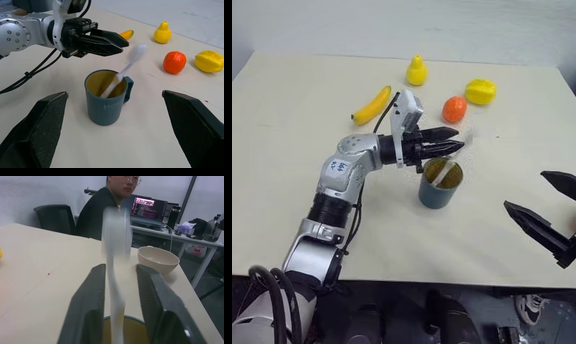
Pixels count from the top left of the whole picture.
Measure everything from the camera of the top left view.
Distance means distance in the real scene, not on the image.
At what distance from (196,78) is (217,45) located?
296 mm

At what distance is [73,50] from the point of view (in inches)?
9.45

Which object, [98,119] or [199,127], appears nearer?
[199,127]

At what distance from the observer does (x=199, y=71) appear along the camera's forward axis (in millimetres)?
466

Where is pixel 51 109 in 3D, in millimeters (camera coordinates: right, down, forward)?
(-32, 14, 75)

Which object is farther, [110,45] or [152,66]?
[152,66]

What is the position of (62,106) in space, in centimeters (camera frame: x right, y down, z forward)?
(-3.3, 1.6, 9.5)

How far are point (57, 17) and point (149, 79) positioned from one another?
1.020 feet

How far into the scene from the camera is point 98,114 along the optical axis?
10.74 inches

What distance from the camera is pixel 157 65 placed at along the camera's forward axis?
19.12 inches

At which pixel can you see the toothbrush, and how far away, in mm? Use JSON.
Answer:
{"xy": [120, 77], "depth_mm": 266}

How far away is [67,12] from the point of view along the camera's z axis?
222mm

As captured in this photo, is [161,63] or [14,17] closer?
[14,17]

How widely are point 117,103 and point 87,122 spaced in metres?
0.098

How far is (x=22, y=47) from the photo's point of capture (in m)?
0.242

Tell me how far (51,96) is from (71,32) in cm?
16.2

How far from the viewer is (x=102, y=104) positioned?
0.813 ft

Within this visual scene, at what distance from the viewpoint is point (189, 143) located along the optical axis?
7.1 cm
